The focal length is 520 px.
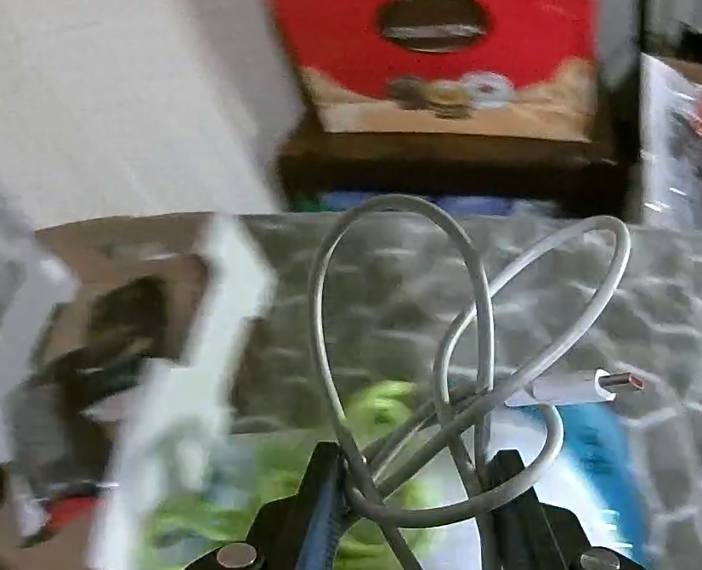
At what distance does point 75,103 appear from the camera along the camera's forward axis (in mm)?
407

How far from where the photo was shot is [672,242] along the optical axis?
0.800 ft

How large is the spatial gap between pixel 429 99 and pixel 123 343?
17.51 inches

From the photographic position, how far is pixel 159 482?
0.198m

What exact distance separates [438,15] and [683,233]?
346mm

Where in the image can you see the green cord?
(379, 414)

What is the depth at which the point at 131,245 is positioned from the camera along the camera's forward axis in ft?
0.982

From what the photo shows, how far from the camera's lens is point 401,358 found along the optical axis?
0.252 m

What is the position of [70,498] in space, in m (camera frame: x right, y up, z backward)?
(-0.144, -0.102, -0.219)

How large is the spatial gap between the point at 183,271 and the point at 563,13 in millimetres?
411

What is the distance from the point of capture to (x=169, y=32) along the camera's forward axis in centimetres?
43.7

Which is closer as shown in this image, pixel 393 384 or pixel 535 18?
pixel 393 384

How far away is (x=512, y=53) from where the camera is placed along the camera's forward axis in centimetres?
48.6

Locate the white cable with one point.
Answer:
[472,371]

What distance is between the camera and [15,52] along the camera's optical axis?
1.077 ft

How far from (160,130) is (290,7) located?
18.7cm

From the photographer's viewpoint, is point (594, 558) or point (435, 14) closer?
point (594, 558)

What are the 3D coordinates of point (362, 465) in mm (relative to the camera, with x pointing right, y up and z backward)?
(2, -42, -117)

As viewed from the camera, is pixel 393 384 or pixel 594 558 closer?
pixel 594 558
